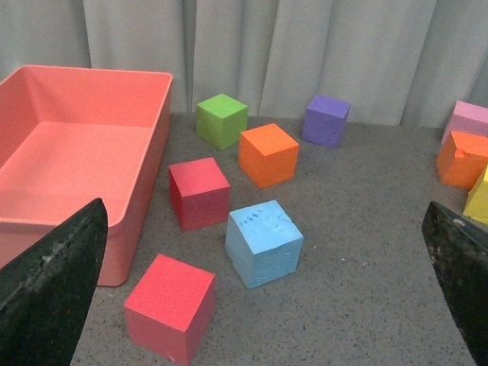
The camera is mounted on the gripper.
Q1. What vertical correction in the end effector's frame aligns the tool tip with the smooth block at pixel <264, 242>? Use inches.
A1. down 8.2

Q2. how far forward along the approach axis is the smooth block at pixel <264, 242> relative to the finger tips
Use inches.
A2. 7.9

